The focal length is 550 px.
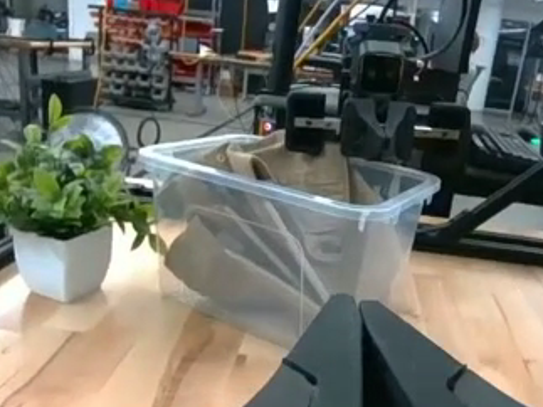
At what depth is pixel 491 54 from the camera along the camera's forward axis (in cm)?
433.0

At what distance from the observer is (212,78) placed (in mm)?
4788

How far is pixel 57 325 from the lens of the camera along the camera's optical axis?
55.1 cm

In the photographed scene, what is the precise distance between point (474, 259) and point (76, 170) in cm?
63.8

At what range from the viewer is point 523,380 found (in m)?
0.541

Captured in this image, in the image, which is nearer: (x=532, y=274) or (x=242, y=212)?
(x=242, y=212)

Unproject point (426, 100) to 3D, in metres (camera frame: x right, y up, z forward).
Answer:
(0.167, 0.111, 0.579)

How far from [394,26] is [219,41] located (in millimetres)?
4342

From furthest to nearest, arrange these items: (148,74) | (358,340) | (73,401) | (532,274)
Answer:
(148,74) > (532,274) > (73,401) > (358,340)

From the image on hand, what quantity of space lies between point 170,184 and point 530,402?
41.3 centimetres

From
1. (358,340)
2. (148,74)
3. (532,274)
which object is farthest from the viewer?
(148,74)

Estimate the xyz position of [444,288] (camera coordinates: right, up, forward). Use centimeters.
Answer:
(24.8, -12.1, 75.8)

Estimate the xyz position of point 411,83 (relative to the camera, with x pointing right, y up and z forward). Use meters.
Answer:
(0.149, 0.127, 0.574)

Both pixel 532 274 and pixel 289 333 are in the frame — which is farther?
pixel 532 274

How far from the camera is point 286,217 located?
494 millimetres

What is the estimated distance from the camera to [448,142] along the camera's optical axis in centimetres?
58.2

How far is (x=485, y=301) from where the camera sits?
0.729 m

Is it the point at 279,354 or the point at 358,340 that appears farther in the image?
the point at 279,354

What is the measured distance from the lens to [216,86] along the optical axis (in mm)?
4788

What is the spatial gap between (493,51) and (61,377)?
178.93 inches

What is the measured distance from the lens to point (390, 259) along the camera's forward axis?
0.549m

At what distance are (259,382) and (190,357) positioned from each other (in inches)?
2.93

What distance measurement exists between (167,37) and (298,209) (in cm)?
462.9
